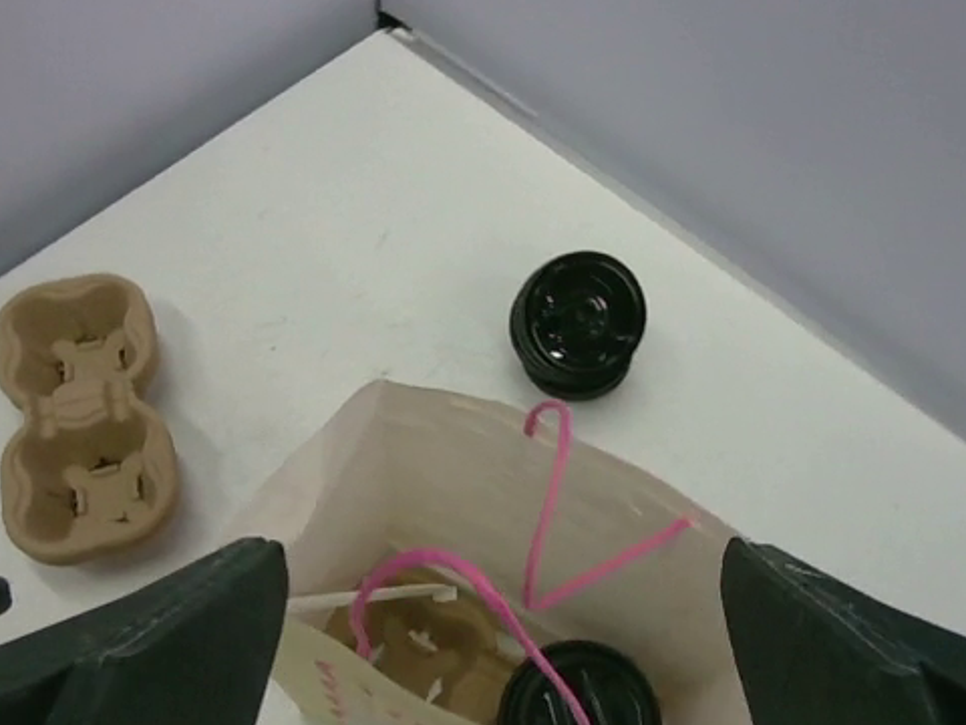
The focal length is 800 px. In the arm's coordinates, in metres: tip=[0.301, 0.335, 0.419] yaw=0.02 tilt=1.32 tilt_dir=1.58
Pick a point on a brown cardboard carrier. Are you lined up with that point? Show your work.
Brown cardboard carrier: at (409, 645)
Spot straight below the gripper: (450, 708)
Gap right in the image ≈ -0.027 m
Gap up in the image ≈ 0.038 m
Image right, in the arm's axes = (cos(yaw), sin(yaw)) = (cos(0.02), sin(0.02)) = (1.000, 0.020)
Image up, in the arm's axes = (-sin(yaw), cos(yaw)) = (-0.020, 1.000)
Move = gap right × image right + gap up × image up = -0.027 × (1.000, 0.020) + 0.038 × (-0.020, 1.000) = (-0.028, 0.037) m
New position = tip + move = (0.301, 0.335) + (-0.028, 0.037) = (0.273, 0.372) m
Distance to move = √((-0.028)² + 0.037²) = 0.046 m
Lined up (within 0.02 m)? 0.046 ≥ 0.02, so no
